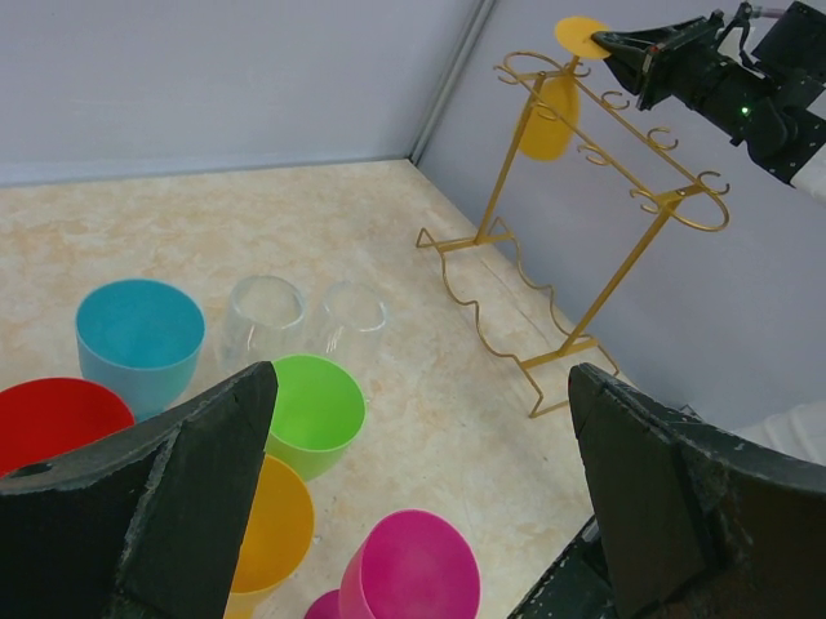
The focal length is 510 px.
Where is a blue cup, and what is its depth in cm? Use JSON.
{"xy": [142, 328], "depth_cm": 40.0}
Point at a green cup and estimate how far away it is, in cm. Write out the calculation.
Pixel: (319, 412)
Endpoints: (311, 479), (322, 357)
Span in the image = sqrt((322 - 311)**2 + (479 - 357)**2) = 122 px
Real span ~ 9.1 cm
Distance = focal length * real span / span in the image = 510 * 9.1 / 122 = 38.0 cm
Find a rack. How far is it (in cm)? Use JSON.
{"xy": [664, 205], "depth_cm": 54.8}
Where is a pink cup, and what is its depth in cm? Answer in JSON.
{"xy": [414, 570], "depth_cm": 36.5}
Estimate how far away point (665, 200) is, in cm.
53.8
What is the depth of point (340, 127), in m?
0.916
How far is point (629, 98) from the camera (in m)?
0.790
